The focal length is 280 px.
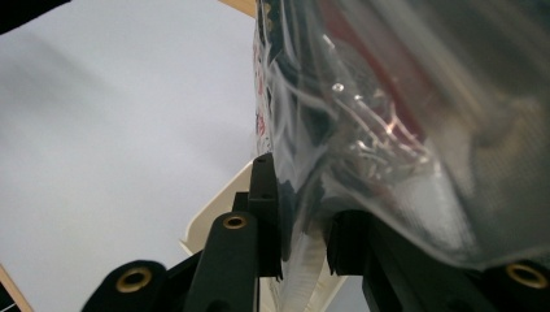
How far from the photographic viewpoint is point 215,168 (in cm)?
36.7

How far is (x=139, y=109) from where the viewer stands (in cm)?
41.7

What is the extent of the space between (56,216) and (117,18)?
381mm

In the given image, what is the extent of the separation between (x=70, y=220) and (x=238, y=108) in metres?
0.253

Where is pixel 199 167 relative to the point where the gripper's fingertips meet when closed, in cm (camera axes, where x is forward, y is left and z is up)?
(25.6, 10.7, -0.8)

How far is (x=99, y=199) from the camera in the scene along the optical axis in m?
0.347

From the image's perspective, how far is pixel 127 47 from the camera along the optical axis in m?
0.485

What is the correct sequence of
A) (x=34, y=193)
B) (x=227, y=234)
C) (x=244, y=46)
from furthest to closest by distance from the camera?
(x=244, y=46) > (x=34, y=193) > (x=227, y=234)

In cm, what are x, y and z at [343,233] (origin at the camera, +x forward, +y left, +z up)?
(7.5, -1.8, -2.1)

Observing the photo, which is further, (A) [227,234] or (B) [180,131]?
(B) [180,131]

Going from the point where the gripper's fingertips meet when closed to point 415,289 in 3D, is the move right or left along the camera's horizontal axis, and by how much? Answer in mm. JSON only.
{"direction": "right", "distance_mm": 17}

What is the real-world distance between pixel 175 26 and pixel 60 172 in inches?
12.25

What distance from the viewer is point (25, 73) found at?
455mm

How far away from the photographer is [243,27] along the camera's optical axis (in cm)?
50.8

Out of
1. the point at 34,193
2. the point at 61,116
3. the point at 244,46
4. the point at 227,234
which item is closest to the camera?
the point at 227,234

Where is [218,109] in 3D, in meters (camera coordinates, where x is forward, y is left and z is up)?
(0.416, 0.082, 0.068)

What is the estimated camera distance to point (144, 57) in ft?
1.547

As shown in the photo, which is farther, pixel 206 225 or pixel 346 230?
pixel 206 225

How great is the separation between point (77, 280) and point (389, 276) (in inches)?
13.97

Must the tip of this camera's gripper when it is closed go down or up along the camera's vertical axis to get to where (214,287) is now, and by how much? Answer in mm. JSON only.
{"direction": "down", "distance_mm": 18}

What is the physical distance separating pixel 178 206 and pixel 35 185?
19.1 centimetres

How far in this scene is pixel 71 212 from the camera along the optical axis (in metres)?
0.339

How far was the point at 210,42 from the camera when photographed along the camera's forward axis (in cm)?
49.1

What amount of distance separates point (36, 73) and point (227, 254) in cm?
56.6

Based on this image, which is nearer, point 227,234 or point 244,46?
point 227,234

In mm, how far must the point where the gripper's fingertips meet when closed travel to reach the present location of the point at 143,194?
297

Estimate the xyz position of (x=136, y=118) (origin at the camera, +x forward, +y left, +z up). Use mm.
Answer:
(408, 200, 54)
